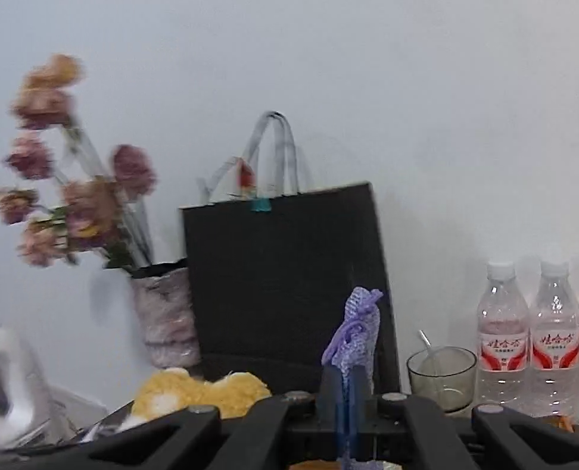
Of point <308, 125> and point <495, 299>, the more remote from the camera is point <308, 125>.
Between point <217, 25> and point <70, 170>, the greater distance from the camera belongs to point <70, 170>.
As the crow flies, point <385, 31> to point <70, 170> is 71.1 centimetres.
